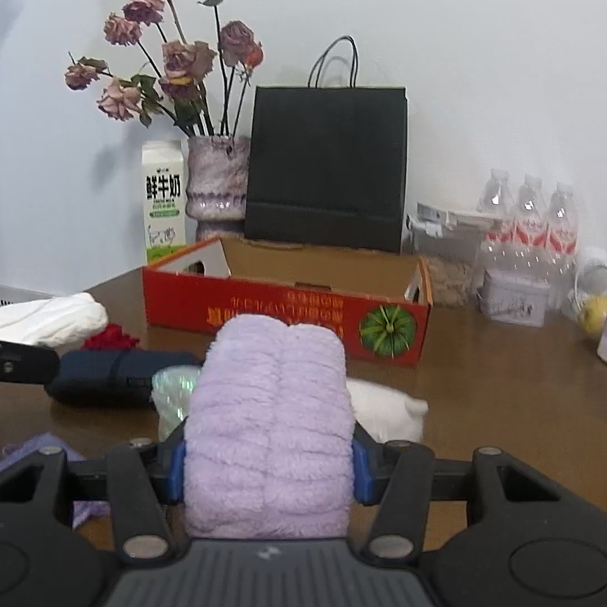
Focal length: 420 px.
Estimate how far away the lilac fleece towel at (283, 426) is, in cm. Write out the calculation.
True size: about 4.5 cm
Edges: (185, 425), (353, 428)
Size in pixels = sqrt((353 - 185)^2 + (428 - 425)^2) = 168 px
Depth = focal length * true size / size in pixels = 420 * 4.5 / 168 = 11.2 cm
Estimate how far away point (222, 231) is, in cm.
70.6
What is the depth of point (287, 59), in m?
0.656
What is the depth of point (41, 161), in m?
0.929
